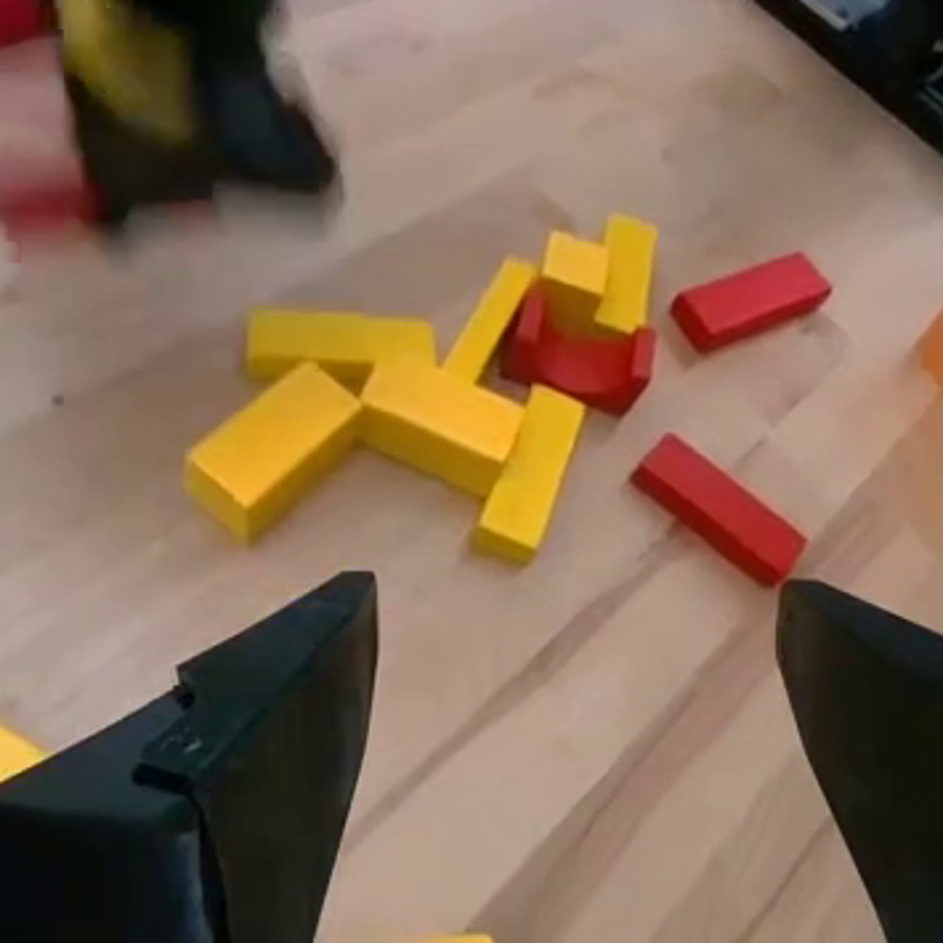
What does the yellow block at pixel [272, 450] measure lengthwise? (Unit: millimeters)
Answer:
65
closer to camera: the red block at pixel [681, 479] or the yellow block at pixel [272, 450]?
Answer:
yellow block
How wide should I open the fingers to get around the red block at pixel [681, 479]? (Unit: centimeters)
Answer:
2.8
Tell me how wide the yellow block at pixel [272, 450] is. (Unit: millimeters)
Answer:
37
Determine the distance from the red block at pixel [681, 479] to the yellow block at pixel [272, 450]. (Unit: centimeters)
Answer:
16.8
